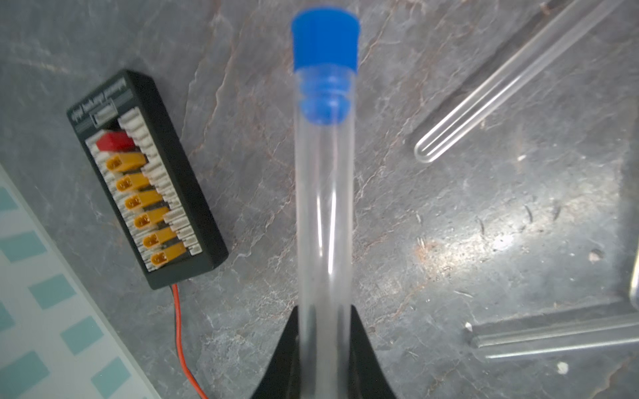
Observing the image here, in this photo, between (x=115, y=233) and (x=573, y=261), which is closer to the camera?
(x=573, y=261)

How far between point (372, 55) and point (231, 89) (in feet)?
0.312

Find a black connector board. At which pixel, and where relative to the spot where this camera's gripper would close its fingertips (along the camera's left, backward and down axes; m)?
(145, 176), offset (0.127, -0.065, -0.062)

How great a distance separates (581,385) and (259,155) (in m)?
0.253

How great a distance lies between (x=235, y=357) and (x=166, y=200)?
14.2cm

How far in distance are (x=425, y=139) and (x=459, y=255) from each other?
7.3 cm

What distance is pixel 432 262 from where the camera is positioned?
0.147 meters

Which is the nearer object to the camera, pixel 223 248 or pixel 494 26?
pixel 494 26

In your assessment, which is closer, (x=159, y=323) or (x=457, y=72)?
(x=457, y=72)

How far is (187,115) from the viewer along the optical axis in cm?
16.4

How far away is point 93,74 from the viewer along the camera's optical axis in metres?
0.175

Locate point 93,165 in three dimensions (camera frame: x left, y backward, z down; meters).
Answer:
(0.173, -0.167, -0.020)

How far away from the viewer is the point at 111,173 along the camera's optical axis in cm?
16.7

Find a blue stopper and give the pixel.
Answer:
[325, 42]

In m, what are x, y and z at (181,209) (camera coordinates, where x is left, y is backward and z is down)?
(0.101, -0.160, 0.011)

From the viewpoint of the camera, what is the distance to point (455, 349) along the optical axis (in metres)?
0.155

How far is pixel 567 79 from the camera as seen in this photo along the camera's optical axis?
116 mm

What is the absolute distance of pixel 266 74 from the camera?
147 mm

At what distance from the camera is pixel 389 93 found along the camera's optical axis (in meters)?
0.134
